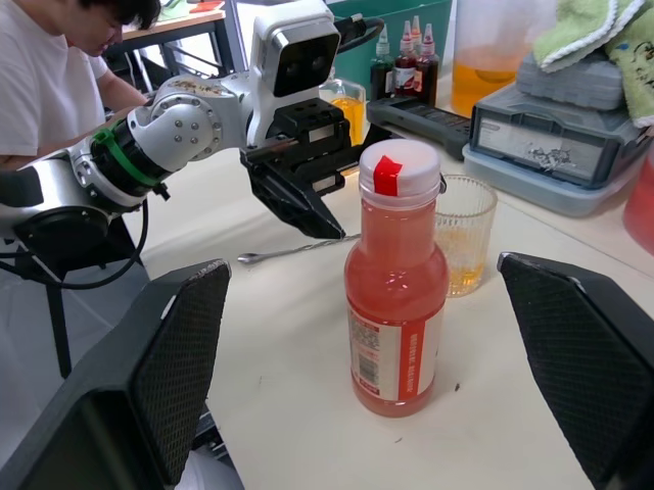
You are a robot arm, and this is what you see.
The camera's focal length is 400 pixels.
1. Depth to the person at pixel (50, 70), please. Reply in plain English.
Somewhere near 82.8 cm.
2. Depth to the surface at (324, 114), please. Reply in plain English.
Somewhere near 28.2 cm.
3. Depth to the surface at (228, 145), please. Reply in plain English.
Somewhere near 31.6 cm.
4. Depth to the surface at (467, 141), please. Reply in plain English.
Somewhere near 53.0 cm.
